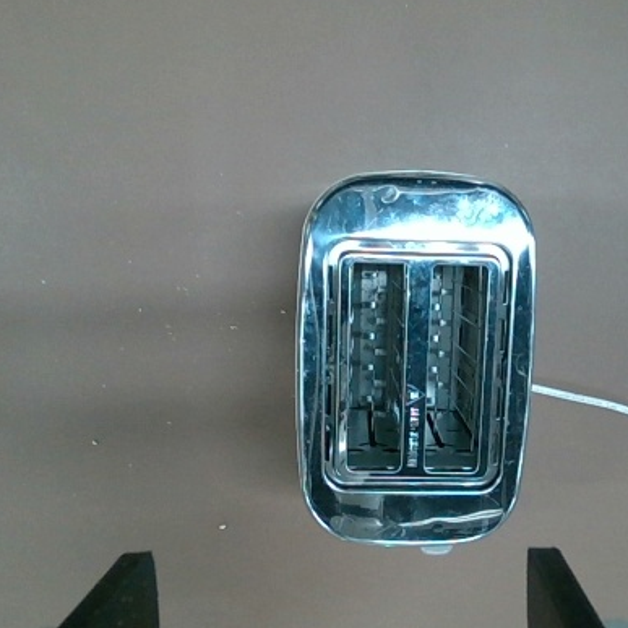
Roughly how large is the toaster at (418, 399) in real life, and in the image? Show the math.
Actual span ≈ 24.8 cm
Endpoints: (418, 172), (418, 544)
Span in the image = 544 − 172 = 372 px
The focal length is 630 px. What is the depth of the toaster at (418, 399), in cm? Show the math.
Depth = focal length × actual span ÷ span in the image = 630 × 24.8 ÷ 372 = 42.0 cm
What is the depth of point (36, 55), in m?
0.538
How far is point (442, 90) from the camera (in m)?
0.555
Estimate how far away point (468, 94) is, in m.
0.557
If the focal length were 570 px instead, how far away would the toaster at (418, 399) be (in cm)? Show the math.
Depth = focal length × actual span ÷ span in the image = 570 × 24.8 ÷ 372 = 38.0 cm
